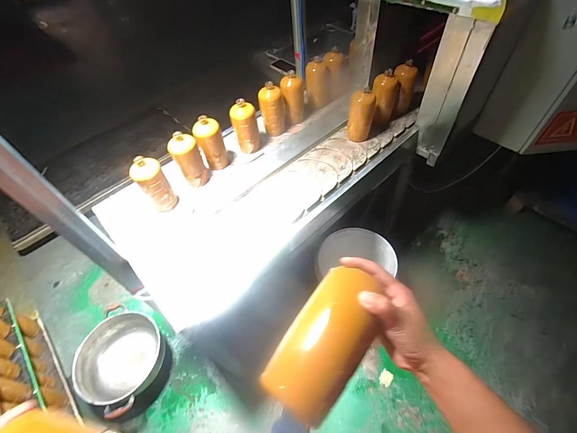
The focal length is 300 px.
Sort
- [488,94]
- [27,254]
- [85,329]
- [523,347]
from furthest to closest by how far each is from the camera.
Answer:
[27,254] → [85,329] → [523,347] → [488,94]

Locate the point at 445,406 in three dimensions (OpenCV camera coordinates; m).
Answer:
(0.167, 0.202, 0.319)

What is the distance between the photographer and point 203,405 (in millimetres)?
1229

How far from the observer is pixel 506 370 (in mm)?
1221

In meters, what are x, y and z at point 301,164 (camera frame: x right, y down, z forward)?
(0.046, -0.181, 1.035)

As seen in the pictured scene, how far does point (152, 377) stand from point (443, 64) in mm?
1475

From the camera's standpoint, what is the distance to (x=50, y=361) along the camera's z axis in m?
1.286

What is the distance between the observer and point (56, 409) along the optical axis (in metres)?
1.134

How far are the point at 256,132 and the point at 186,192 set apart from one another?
317 millimetres

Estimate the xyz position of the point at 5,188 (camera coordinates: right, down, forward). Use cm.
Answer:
(-52.0, -5.2, 54.9)

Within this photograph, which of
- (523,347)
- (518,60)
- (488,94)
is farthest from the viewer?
(523,347)

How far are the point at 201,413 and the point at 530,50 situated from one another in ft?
5.731

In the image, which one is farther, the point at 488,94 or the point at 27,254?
the point at 27,254

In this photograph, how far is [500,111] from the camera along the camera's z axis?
3.598 feet

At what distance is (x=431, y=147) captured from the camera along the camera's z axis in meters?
1.083

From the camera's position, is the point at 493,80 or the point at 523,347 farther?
the point at 523,347

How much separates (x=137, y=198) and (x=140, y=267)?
23.3 centimetres

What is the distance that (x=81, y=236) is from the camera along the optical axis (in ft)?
2.309

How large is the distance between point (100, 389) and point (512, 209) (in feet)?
7.189

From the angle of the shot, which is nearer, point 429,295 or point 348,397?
point 348,397

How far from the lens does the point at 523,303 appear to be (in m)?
1.407

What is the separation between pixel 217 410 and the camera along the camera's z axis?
121.5 cm

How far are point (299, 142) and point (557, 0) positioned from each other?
0.822 metres
